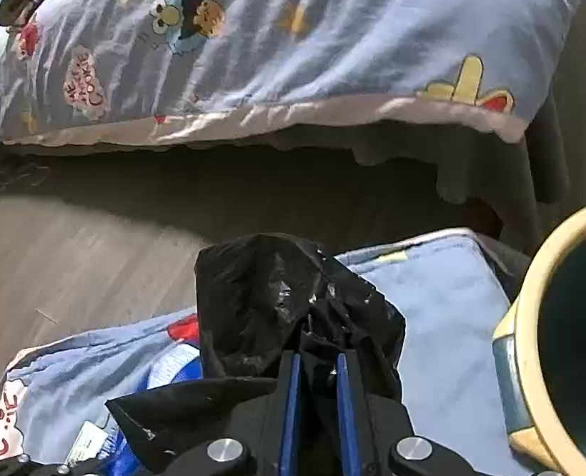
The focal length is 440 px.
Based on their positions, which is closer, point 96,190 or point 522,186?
point 522,186

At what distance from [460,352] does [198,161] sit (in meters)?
0.820

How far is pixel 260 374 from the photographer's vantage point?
0.142m

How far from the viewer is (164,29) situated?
588 millimetres

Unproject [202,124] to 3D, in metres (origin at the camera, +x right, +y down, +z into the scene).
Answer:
(-0.132, -0.165, 0.617)

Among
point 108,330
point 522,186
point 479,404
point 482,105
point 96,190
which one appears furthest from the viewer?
point 96,190

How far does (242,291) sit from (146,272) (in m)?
0.709

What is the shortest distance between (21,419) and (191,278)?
1.418 feet

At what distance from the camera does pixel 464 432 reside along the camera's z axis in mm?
249

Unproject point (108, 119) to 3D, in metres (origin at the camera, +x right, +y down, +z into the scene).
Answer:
(-0.357, -0.231, 0.775)

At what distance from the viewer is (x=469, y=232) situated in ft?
1.189

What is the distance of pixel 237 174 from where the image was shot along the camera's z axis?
907 mm

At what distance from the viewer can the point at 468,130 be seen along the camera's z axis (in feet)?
1.471

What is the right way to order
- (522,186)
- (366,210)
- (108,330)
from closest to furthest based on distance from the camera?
(108,330), (522,186), (366,210)

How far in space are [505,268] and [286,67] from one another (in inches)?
12.72

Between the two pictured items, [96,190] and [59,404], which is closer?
[59,404]

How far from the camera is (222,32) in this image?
1.746 ft

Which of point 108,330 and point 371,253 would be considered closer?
point 371,253

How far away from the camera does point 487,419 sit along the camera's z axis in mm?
248

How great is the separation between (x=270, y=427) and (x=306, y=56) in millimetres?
434

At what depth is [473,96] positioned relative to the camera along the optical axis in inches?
11.71

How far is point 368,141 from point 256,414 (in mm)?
490

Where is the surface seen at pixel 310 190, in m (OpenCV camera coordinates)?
(0.032, -0.087, 0.806)
